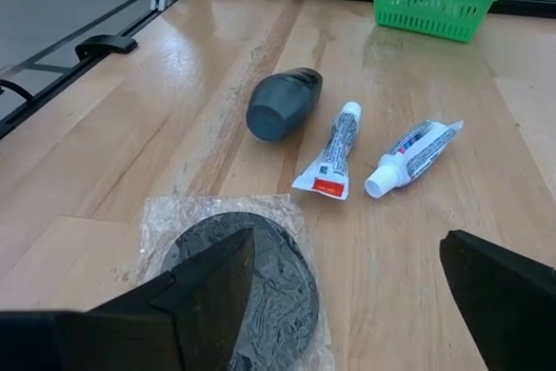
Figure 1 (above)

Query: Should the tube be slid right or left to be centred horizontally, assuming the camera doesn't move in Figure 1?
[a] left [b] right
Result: a
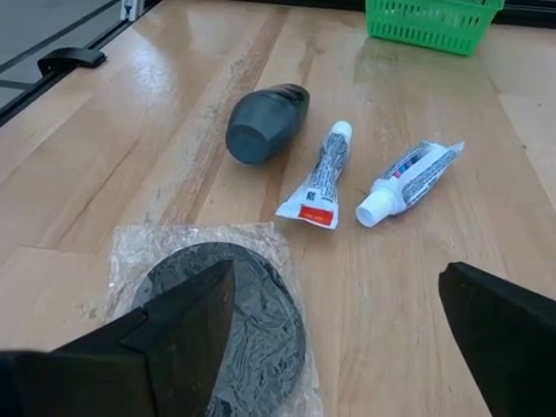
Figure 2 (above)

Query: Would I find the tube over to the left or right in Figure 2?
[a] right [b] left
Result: a
